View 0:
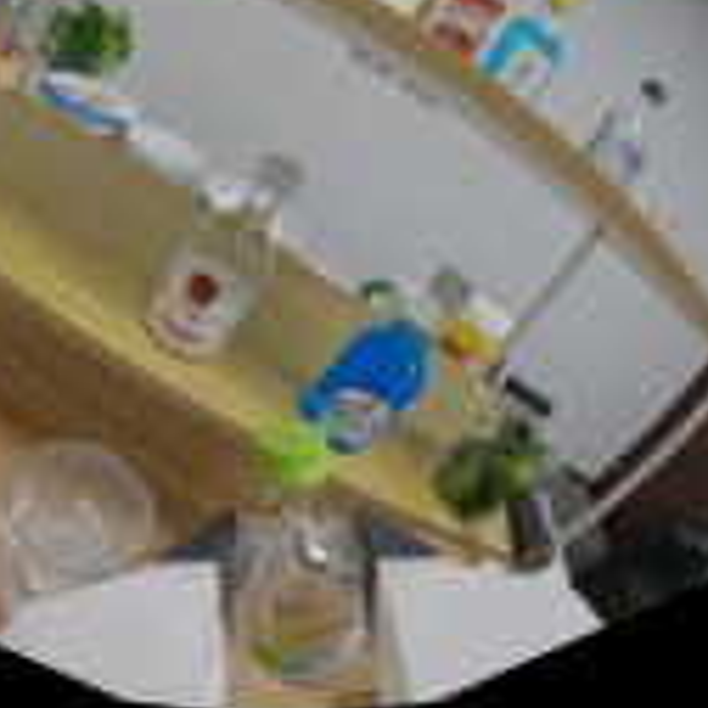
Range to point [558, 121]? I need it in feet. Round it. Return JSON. {"answer_ft": 6}
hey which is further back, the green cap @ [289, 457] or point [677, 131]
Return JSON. {"answer": "point [677, 131]"}
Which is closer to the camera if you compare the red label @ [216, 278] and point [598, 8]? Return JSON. {"answer": "red label @ [216, 278]"}
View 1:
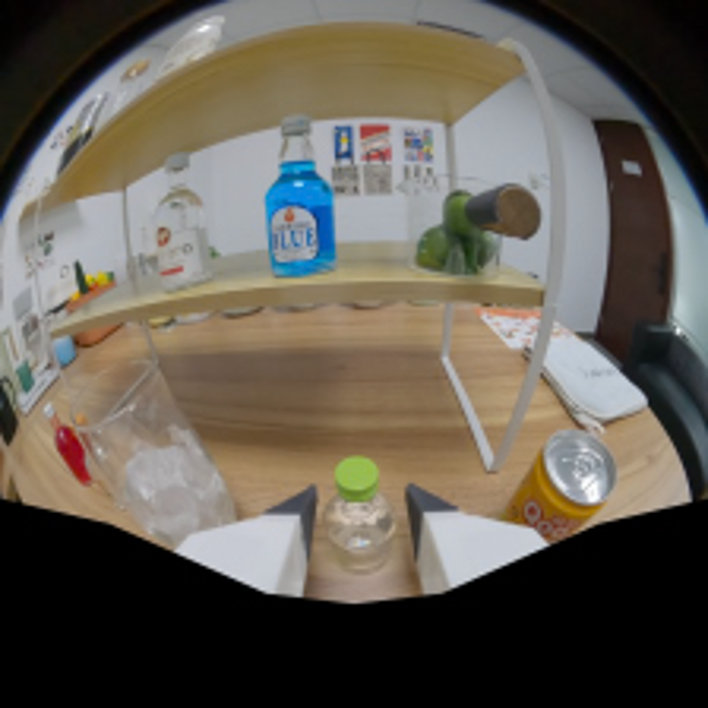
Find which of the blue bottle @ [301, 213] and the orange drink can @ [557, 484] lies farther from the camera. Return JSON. {"answer": "blue bottle"}
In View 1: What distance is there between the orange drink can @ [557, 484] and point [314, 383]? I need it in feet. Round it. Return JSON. {"answer_ft": 1}
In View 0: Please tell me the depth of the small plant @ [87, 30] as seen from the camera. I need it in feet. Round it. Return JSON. {"answer_ft": 3}
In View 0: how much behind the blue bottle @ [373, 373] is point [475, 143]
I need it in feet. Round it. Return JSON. {"answer_ft": 5}
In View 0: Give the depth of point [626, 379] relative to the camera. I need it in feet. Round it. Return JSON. {"answer_ft": 8}
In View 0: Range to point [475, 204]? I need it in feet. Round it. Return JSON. {"answer_ft": 6}
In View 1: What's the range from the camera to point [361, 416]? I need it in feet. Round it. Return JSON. {"answer_ft": 1}
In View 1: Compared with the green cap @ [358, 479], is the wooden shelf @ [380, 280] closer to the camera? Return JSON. {"answer": false}
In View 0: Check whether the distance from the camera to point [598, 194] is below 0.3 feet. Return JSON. {"answer": false}
